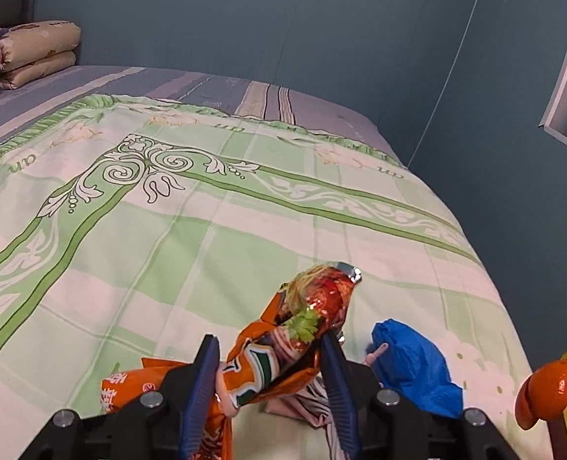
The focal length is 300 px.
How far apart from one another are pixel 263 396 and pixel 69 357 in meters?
0.17

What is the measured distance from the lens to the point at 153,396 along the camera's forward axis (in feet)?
0.22

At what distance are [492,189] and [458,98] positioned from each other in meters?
0.60

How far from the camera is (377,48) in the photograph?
1298 millimetres

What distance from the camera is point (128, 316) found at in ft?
0.73

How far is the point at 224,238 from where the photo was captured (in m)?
0.33

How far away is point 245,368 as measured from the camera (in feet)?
0.33

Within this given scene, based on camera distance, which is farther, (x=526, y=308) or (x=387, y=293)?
(x=526, y=308)

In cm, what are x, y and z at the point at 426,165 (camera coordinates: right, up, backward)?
(75.0, 35.6, -144.5)

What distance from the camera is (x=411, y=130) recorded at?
5.036ft

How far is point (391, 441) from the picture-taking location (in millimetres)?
56

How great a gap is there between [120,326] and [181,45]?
62.95 inches

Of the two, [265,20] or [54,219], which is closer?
[54,219]

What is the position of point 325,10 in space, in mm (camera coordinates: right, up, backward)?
(222, 1106, -1205)

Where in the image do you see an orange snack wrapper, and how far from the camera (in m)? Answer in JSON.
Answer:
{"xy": [293, 326], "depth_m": 0.107}

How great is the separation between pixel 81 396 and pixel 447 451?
0.22m

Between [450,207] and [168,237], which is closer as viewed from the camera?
[168,237]

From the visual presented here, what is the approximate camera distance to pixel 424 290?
34.3 cm
